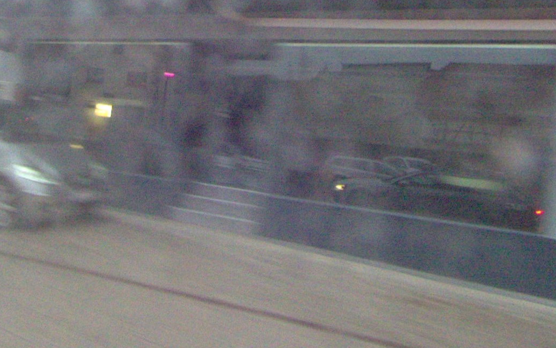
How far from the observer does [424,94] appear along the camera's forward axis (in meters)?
11.7

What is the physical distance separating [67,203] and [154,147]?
259 centimetres

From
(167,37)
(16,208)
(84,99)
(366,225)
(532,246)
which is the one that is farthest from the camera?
(84,99)

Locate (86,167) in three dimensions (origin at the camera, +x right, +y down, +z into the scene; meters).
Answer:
(-2.52, -0.08, 6.70)

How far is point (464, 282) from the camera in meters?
6.68

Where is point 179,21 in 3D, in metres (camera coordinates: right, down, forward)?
(-1.54, -2.29, 8.08)

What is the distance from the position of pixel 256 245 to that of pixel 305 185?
137 centimetres

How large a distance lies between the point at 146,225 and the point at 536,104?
7.94 metres

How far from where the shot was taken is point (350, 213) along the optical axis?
7208 mm

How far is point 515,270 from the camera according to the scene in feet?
21.6

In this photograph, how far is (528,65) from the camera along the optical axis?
36.2 feet

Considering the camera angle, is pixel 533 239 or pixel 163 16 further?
pixel 163 16

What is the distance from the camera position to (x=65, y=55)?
10.4 metres

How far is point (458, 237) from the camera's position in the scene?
677cm

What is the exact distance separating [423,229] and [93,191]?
168 inches

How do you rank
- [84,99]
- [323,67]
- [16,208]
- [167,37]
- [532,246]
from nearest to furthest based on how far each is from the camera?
[16,208], [532,246], [167,37], [84,99], [323,67]

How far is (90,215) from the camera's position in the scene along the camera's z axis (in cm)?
676

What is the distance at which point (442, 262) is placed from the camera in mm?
6859

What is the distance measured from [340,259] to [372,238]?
1.71 feet

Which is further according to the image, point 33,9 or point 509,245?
point 33,9

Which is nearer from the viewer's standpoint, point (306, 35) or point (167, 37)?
point (306, 35)

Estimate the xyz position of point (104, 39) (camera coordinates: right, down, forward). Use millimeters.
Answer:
(-2939, -2192, 8595)

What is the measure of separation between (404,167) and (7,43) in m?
7.21
